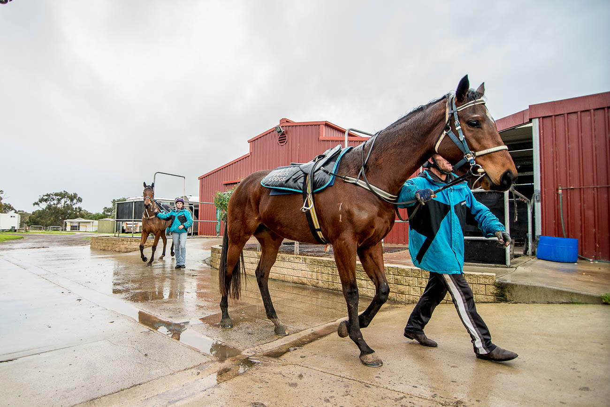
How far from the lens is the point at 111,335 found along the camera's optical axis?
318 cm

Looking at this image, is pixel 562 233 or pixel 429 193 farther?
pixel 562 233

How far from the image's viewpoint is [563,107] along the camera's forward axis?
698 cm

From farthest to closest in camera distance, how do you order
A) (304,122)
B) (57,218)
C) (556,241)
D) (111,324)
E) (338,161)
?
(57,218)
(304,122)
(556,241)
(111,324)
(338,161)

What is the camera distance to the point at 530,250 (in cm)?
719

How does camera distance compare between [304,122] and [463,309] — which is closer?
[463,309]

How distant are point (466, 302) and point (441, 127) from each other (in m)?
1.40

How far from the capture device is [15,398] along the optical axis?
2000 millimetres

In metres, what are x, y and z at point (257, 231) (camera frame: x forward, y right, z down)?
(3.88, -0.59, 0.35)

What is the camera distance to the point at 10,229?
157 feet

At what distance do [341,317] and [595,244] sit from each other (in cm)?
615

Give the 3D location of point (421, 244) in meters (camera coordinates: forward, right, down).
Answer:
(2.75, 1.02, 0.36)

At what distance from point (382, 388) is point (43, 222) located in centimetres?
8512

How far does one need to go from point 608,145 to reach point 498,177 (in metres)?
6.71

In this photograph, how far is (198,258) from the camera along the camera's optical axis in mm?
9977

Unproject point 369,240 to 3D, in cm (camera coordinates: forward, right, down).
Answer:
(270, 55, 32)

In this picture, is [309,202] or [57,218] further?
[57,218]

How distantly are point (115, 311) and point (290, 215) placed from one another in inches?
111

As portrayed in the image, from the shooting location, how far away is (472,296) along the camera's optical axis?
2514 millimetres

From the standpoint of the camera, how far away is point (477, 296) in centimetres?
421

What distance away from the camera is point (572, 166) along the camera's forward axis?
271 inches

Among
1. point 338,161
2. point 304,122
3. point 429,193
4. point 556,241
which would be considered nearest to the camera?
point 429,193

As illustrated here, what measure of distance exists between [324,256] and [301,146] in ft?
33.7
